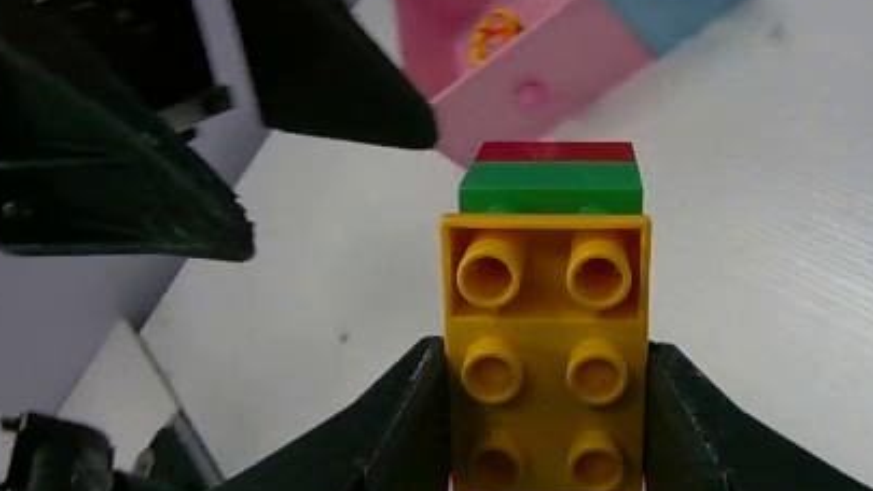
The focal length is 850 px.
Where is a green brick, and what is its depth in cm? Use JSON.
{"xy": [522, 188], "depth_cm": 14.0}
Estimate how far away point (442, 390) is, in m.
0.126
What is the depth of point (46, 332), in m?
0.795
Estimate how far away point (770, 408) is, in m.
0.390
